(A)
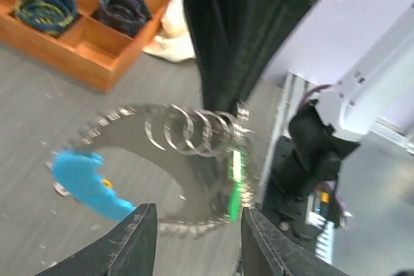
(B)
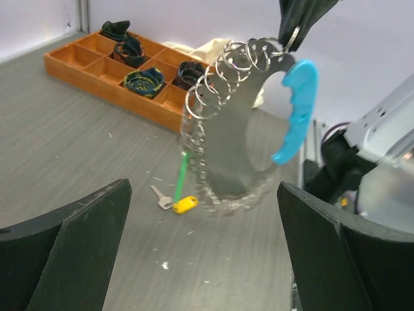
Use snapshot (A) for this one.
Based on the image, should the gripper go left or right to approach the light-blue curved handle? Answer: Left.
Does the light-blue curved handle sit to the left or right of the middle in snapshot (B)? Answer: Right.
